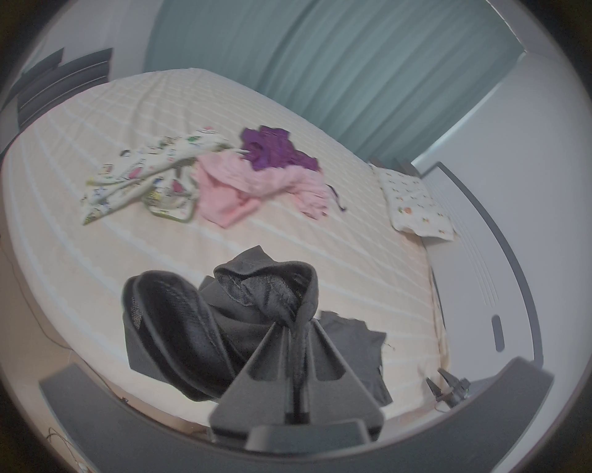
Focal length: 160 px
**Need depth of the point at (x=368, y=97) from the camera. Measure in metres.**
0.998 meters

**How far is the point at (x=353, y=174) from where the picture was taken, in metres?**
0.815 meters

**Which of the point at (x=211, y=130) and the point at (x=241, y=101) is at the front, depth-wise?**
the point at (x=211, y=130)

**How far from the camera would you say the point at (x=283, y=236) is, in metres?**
0.354 meters

